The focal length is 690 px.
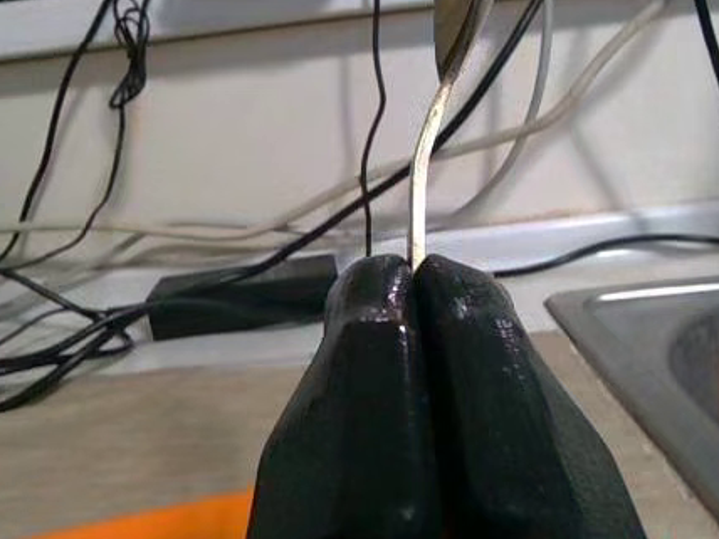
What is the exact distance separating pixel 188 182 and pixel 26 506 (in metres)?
0.28

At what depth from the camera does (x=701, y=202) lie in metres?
0.52

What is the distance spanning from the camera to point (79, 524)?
277mm

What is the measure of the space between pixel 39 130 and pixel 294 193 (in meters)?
0.20

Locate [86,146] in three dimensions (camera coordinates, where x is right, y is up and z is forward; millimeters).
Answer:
(-207, 93, 511)

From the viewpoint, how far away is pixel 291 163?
50.8 centimetres

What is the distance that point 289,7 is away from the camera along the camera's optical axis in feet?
1.52

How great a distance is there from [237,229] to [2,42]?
0.21 meters

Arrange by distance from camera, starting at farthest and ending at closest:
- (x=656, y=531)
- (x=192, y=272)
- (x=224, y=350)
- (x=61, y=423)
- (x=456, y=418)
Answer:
(x=192, y=272)
(x=224, y=350)
(x=61, y=423)
(x=656, y=531)
(x=456, y=418)

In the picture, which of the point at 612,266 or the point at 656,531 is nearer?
the point at 656,531

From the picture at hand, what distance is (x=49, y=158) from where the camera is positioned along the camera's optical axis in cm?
51.4

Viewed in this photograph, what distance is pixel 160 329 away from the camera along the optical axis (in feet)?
1.55

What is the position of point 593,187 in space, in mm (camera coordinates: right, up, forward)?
(181, 63, 523)

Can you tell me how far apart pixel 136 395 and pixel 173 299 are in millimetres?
89

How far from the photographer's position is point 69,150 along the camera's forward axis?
0.51 meters

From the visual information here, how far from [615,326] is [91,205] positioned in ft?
1.27

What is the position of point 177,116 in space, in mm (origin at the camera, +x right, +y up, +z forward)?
(-136, 114, 502)

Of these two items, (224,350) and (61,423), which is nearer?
(61,423)

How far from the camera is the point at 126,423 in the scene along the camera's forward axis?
1.176 feet

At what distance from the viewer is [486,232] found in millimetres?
527

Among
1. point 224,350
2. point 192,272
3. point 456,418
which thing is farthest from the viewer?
point 192,272

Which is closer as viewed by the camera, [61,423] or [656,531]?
[656,531]

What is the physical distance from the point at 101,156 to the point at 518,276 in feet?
1.08
